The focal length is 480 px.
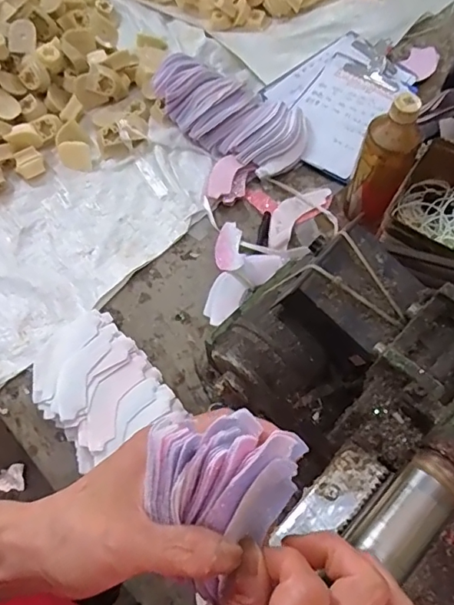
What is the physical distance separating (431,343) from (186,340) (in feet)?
1.04

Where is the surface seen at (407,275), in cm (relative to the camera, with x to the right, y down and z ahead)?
(15.1, -2.3, 40.3)

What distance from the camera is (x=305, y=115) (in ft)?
2.44

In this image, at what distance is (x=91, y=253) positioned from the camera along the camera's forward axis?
0.66m

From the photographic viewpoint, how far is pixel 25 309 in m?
0.62

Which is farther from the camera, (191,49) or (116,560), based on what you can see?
(191,49)

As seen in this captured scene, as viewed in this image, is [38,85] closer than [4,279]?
No

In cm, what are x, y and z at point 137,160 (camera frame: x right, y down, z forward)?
(-13.7, -21.7, 73.3)

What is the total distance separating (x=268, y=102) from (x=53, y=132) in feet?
1.09

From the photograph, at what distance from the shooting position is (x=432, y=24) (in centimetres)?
86.8

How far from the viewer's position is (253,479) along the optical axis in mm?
213

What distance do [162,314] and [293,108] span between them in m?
0.38

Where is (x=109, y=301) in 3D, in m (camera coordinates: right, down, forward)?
(-0.151, -0.002, 0.622)

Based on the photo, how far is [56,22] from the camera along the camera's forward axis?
2.662ft

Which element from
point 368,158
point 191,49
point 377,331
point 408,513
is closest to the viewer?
point 408,513

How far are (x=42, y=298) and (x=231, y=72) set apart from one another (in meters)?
0.48

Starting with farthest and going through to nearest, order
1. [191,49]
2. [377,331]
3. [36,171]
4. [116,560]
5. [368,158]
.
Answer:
[191,49]
[36,171]
[368,158]
[377,331]
[116,560]

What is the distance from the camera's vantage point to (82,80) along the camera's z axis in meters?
0.74

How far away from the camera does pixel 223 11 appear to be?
0.86 metres

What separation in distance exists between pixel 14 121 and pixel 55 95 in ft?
0.28

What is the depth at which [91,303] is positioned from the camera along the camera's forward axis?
0.62m

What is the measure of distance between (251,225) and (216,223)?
0.05 metres

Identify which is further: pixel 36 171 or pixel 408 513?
pixel 36 171
